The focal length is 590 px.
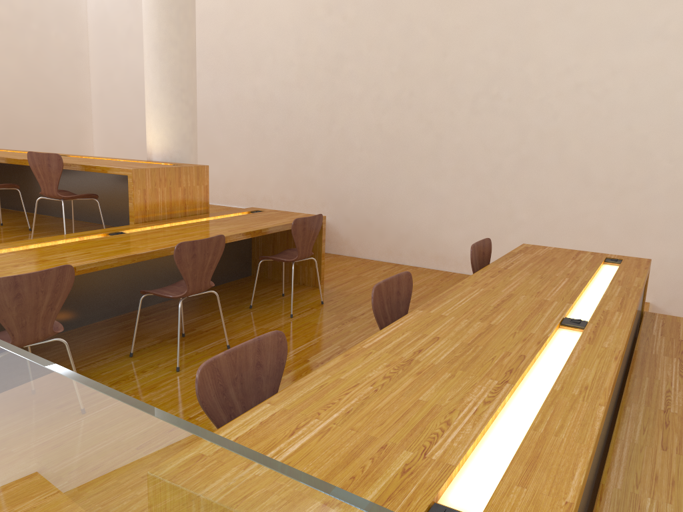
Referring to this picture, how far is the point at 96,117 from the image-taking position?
7.84 meters

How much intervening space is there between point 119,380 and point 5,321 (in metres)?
0.83

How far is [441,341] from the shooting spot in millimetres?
2002

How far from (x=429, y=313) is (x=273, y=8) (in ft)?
16.2

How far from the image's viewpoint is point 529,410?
1.57 m

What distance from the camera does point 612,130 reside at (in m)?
4.80

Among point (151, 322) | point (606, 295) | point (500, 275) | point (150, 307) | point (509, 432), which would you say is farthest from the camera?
point (150, 307)

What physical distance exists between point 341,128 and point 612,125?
2533 mm

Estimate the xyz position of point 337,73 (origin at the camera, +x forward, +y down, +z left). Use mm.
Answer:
(5961, -1838, 37)

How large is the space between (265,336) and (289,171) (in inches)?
191

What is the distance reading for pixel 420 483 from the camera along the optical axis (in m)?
1.18

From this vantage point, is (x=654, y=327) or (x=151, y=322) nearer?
(x=654, y=327)

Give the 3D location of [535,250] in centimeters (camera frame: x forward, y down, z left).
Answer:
(369, -4, -121)

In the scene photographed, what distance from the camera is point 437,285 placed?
16.9 ft

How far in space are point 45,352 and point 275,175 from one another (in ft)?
11.9

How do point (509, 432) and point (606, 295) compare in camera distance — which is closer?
point (509, 432)

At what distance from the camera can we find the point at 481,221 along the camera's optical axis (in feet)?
17.9

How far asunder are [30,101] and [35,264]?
204 inches

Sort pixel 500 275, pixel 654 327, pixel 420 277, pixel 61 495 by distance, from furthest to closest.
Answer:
pixel 420 277 > pixel 654 327 > pixel 500 275 > pixel 61 495

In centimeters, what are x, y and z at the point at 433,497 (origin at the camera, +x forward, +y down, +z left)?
(114, 46, -18)

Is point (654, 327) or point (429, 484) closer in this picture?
point (429, 484)

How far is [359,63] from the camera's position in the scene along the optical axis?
229 inches

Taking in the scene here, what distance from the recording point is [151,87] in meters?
4.89
